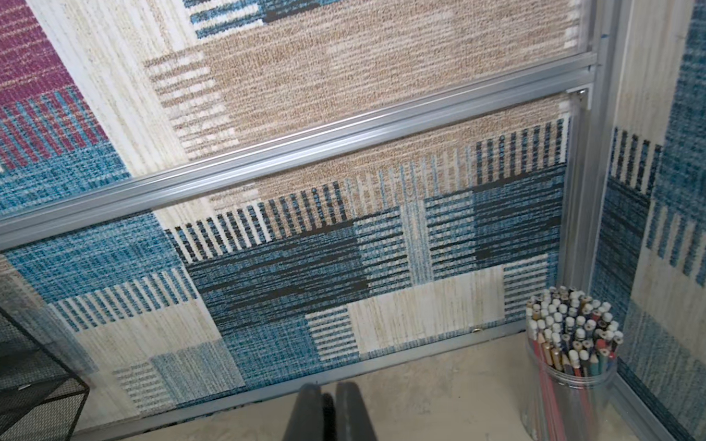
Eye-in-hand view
Query: Given the pencil cup at <564, 386> and pixel <488, 387>, return the one farther from the camera.
Result: Pixel <488, 387>.
Query: Tell me if pixel <201, 100> is farther away than pixel <333, 384>. (Y/N)
Result: N.
Query: camera to pixel <533, 220> distance pls
Round it.
Result: About 54 centimetres.
